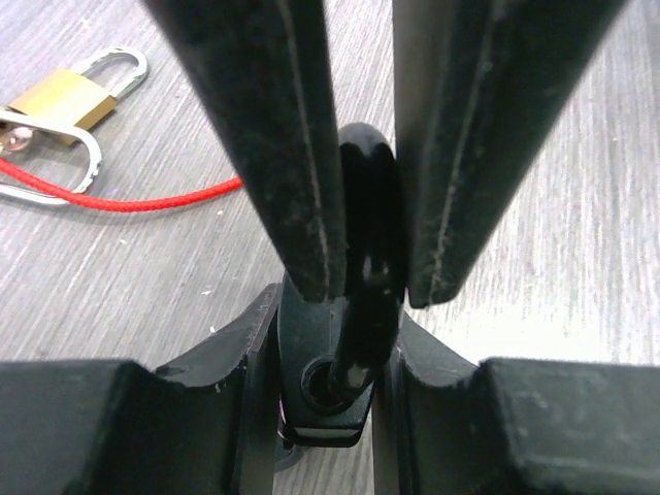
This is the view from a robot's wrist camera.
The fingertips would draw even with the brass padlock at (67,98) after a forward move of 13.5 cm.
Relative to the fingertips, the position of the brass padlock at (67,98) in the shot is higher.
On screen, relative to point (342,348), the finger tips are higher.
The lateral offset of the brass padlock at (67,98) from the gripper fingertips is 15.3 cm to the left.
